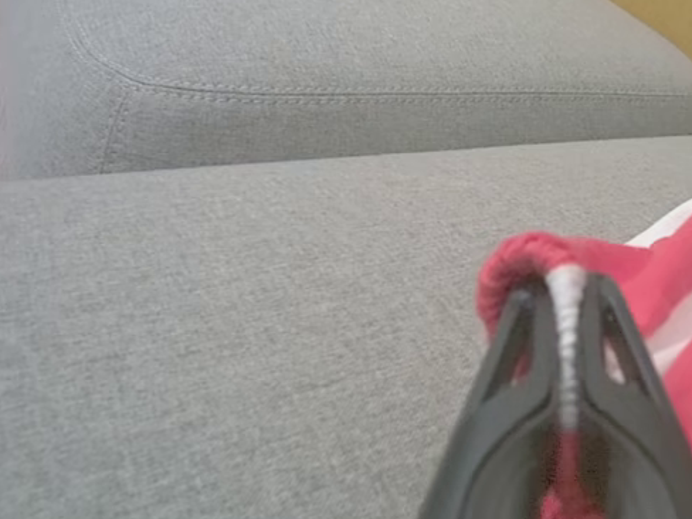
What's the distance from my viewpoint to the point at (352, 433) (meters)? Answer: 0.170
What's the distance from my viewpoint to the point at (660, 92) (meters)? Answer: 0.556
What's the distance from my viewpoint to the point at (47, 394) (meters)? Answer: 0.180
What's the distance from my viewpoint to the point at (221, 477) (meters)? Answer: 0.160
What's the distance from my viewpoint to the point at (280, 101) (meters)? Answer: 0.447
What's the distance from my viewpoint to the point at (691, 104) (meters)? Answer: 0.577
